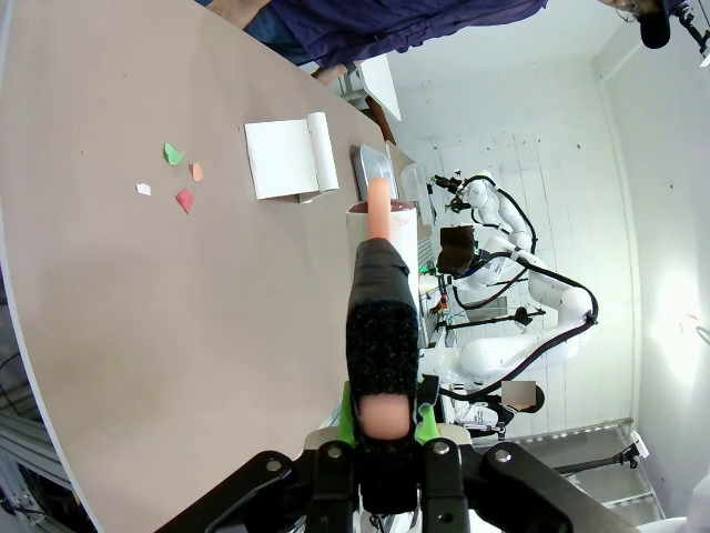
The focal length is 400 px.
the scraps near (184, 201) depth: 0.37 m.
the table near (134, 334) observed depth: 0.29 m.
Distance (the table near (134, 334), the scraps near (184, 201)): 0.15 m.
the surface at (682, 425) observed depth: 2.25 m.
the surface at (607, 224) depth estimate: 3.23 m.
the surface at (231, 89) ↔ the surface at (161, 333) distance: 0.32 m.
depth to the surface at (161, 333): 0.32 m.
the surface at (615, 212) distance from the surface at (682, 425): 2.01 m.
